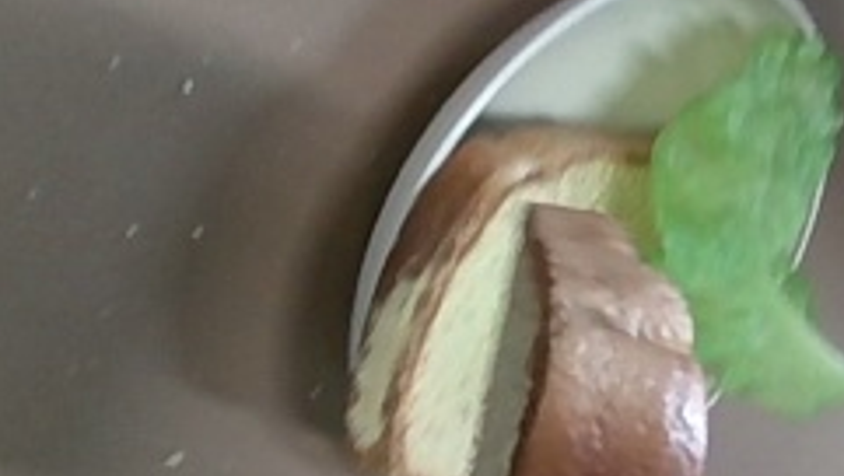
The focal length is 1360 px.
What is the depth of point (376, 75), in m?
0.359
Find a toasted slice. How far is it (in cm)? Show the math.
Position in the image: (443, 292)
Edge pixels: (359, 456), (594, 129)
Span in pixels = sqrt((594 - 359)^2 + (456 - 129)^2) = 403 px
Actual span: about 11.0 cm
Distance from the camera = focal length * actual span / span in pixels = 1360 * 11.0 / 403 = 37.1 cm
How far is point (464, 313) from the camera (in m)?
0.352
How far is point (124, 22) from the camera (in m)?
0.300
